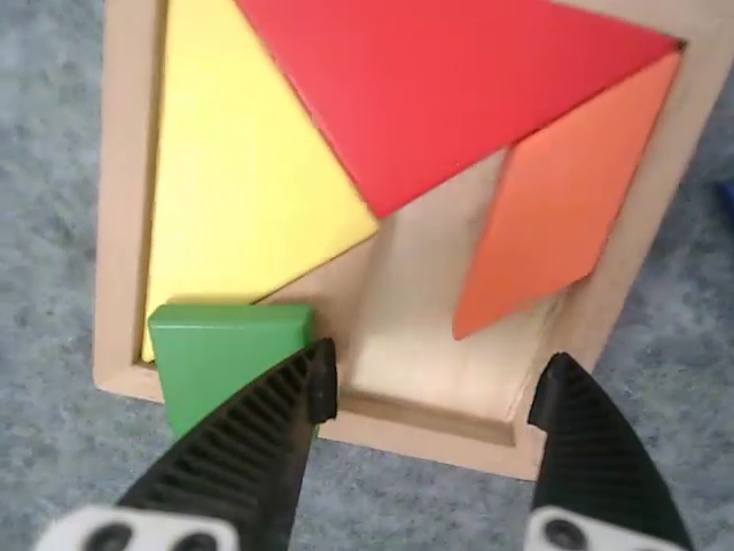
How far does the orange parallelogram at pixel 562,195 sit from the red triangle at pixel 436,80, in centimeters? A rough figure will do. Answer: The distance is about 4 centimeters.
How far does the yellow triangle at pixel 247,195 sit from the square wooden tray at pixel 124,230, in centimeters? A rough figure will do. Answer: The distance is about 3 centimeters.
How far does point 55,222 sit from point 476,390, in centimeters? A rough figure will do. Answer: The distance is about 11 centimeters.
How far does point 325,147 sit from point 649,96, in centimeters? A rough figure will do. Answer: The distance is about 7 centimeters.
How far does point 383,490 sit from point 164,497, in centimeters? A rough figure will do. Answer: The distance is about 9 centimeters.
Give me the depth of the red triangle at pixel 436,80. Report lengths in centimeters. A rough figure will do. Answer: That's 10 centimeters.
